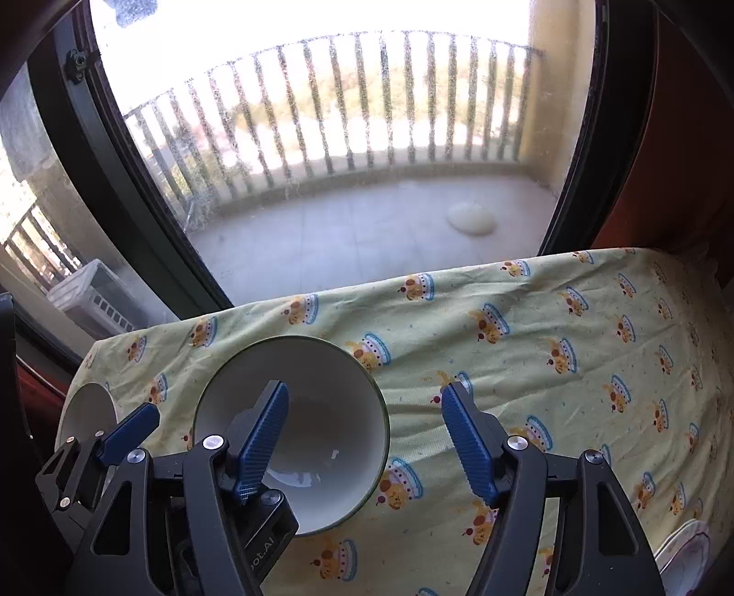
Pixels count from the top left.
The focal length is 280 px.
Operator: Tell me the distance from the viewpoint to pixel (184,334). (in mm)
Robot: Looks like 274 millimeters.
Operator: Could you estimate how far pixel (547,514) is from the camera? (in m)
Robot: Looks like 0.148 meters.
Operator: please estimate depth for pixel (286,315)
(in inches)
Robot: Maybe 10.7 inches.
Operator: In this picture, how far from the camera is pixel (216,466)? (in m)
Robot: I'd estimate 0.068 meters.
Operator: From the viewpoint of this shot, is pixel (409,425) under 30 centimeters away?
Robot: yes
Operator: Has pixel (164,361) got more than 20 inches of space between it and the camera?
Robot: no
